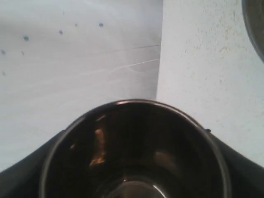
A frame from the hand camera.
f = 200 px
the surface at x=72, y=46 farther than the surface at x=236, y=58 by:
7.9 inches.
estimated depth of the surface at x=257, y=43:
8.9 inches.
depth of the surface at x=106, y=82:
24.9 inches.
